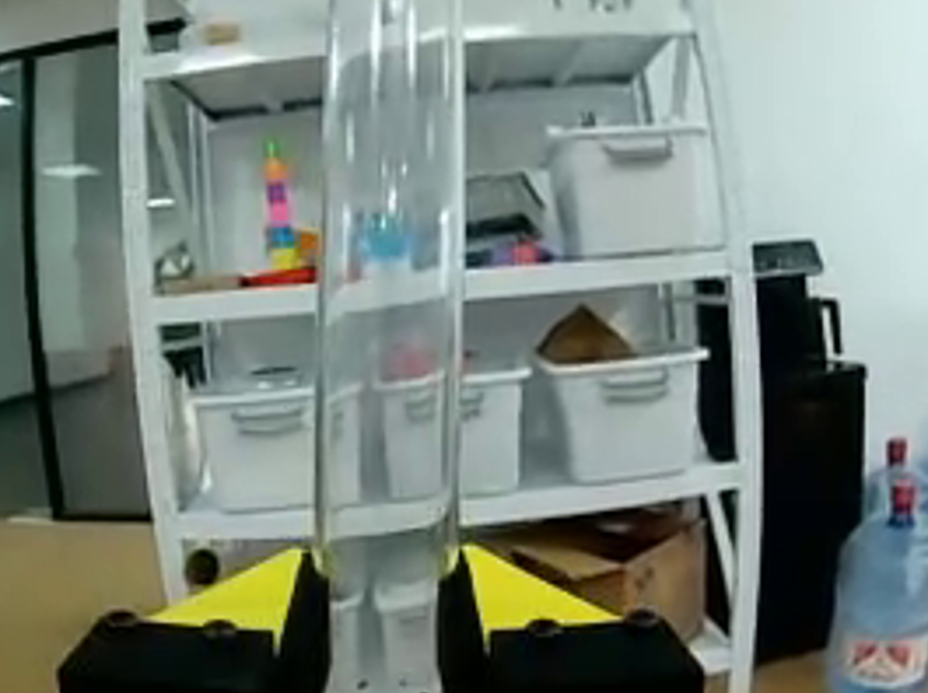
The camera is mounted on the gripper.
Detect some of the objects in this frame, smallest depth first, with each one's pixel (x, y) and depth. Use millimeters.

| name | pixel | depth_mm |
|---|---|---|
| white plastic storage bin | [632, 418] | 1284 |
| white metal shelf | [530, 502] | 1288 |
| cardboard box | [649, 558] | 1288 |
| white plastic storage bin | [621, 190] | 1290 |
| white metal shelf | [583, 278] | 1304 |
| white plastic storage bin | [257, 435] | 1307 |
| white metal shelf | [281, 71] | 1500 |

